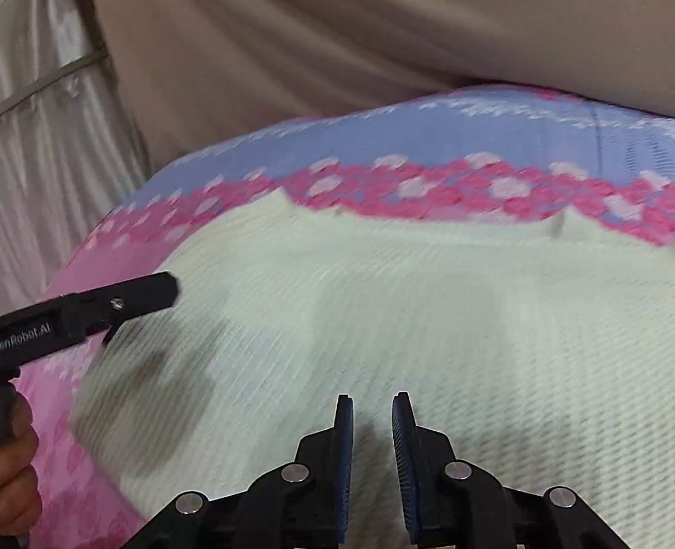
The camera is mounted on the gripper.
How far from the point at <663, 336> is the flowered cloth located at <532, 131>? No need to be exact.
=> approx. 28 centimetres
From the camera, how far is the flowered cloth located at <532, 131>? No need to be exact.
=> approx. 31 centimetres
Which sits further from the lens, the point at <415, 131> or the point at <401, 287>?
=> the point at <415, 131>
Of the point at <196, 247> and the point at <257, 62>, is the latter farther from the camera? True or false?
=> true
